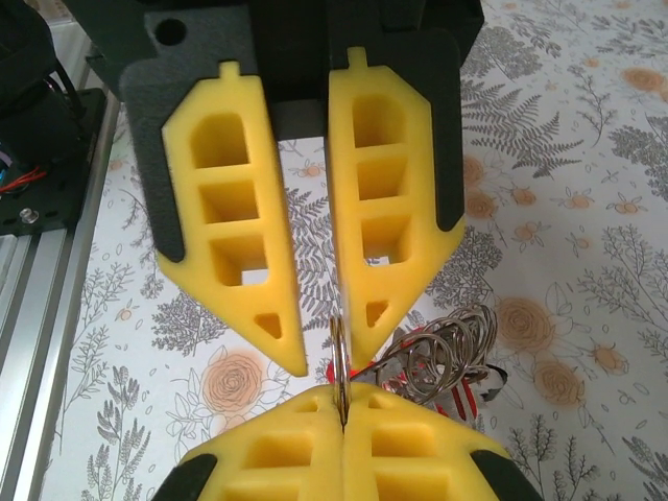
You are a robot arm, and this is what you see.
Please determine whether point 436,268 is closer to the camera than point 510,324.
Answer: yes
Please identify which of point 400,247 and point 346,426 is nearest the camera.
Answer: point 346,426
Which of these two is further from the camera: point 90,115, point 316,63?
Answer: point 90,115
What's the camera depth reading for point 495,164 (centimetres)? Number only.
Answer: 35.9
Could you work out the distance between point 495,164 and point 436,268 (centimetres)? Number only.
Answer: 30.7
